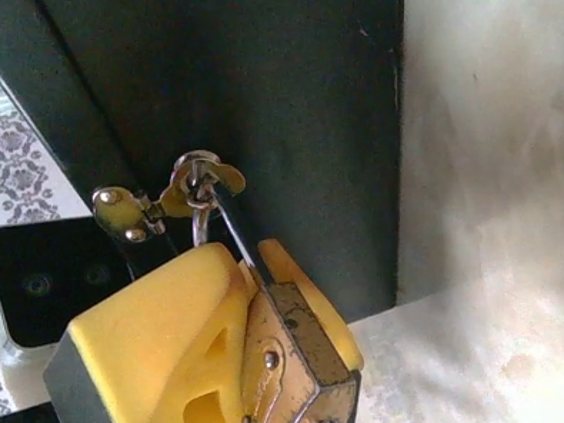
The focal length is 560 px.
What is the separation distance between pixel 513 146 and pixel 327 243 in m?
0.090

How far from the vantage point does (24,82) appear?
0.371 feet

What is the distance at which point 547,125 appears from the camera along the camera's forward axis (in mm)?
87

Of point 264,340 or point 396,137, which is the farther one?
point 396,137

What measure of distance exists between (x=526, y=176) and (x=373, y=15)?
55 mm

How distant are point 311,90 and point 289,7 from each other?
0.023 meters

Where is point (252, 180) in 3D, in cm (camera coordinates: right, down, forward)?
(-0.8, -0.8, 15.2)

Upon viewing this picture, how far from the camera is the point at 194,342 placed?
0.338 feet

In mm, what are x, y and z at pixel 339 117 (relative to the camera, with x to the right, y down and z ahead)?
(15, -24, 148)

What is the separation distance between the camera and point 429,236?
16.6cm

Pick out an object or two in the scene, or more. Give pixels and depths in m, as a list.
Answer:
- latch [200, 179]: 0.138 m

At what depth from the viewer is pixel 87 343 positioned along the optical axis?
0.360 feet

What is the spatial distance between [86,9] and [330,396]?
8.3 cm

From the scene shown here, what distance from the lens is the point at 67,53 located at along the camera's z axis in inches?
4.42

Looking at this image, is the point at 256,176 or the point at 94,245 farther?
the point at 94,245

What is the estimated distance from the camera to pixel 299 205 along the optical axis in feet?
0.542

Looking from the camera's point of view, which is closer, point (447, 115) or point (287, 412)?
point (287, 412)

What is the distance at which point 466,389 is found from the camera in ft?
0.572
